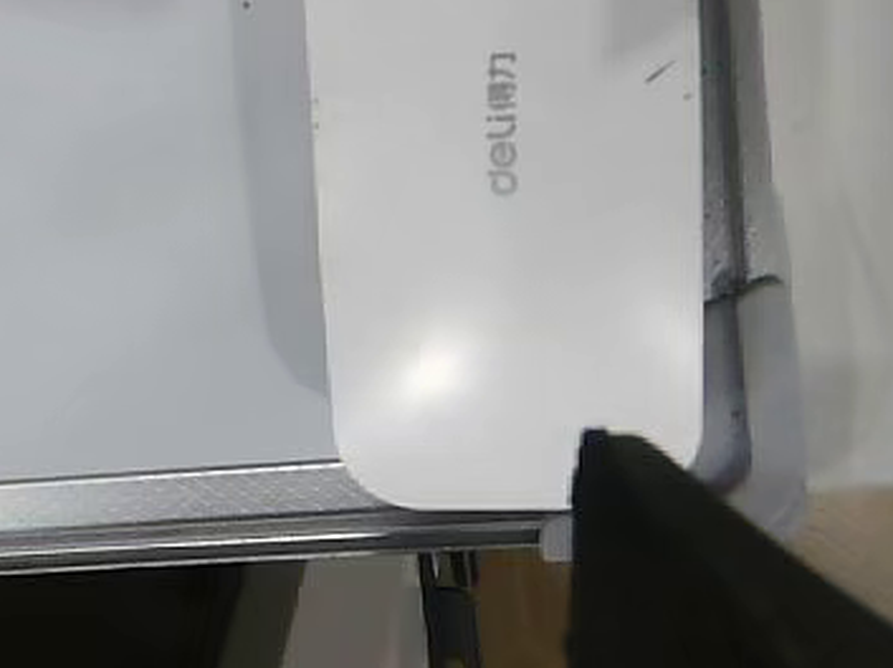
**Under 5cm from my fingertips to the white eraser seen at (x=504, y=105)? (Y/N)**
N.

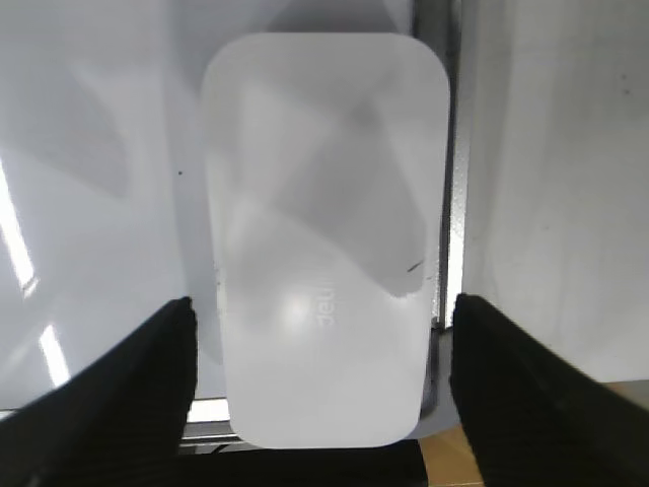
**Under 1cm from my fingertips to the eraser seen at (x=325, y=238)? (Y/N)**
N.

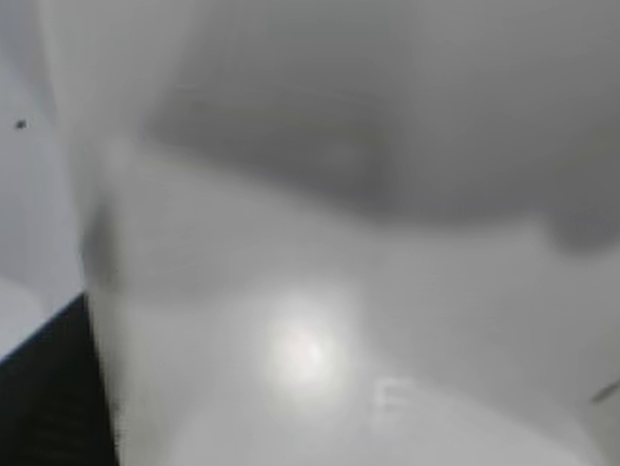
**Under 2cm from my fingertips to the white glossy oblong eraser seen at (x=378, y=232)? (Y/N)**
N.

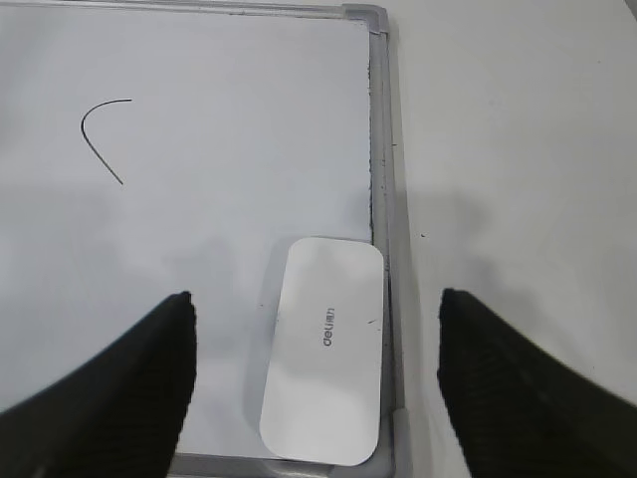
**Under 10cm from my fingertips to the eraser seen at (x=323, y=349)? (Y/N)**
N.

